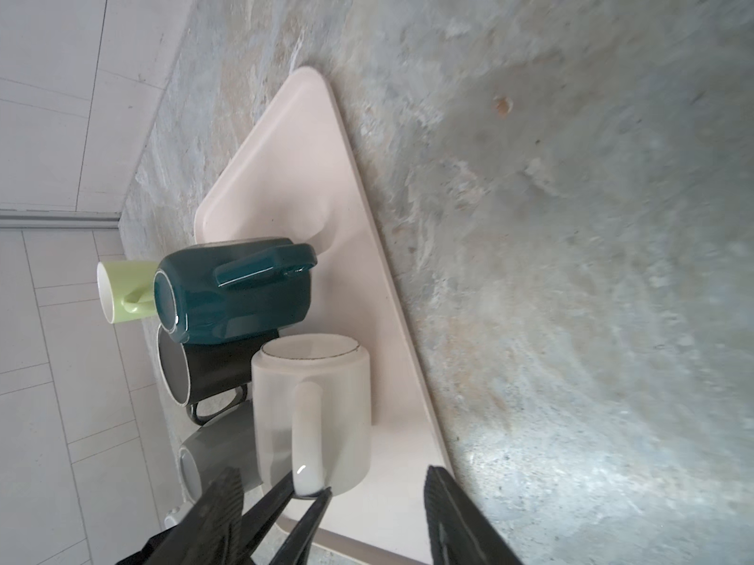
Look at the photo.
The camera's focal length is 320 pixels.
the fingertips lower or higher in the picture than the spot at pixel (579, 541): higher
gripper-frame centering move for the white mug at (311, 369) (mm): 15 to the left / 36 down
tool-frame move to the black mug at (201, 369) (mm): 120 to the left / 91 down / 165 forward
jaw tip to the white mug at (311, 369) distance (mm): 102
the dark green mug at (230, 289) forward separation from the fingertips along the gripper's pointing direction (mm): 152
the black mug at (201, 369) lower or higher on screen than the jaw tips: higher
